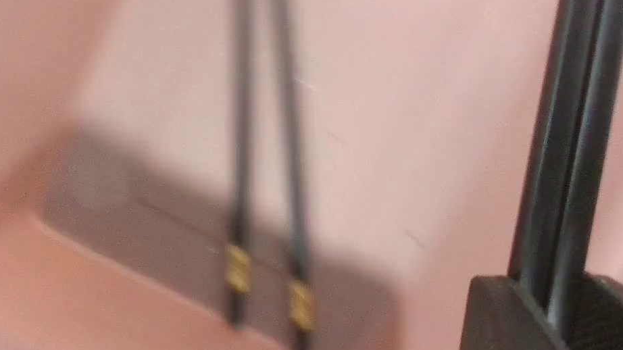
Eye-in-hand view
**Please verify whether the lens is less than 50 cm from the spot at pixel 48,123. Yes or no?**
yes

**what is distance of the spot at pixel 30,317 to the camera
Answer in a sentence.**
The camera is 24 cm from the spot at pixel 30,317.

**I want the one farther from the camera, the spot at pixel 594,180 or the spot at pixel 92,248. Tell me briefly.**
the spot at pixel 92,248

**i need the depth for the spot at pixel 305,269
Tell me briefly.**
Estimated at 29 cm.

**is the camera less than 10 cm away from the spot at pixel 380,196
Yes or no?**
no

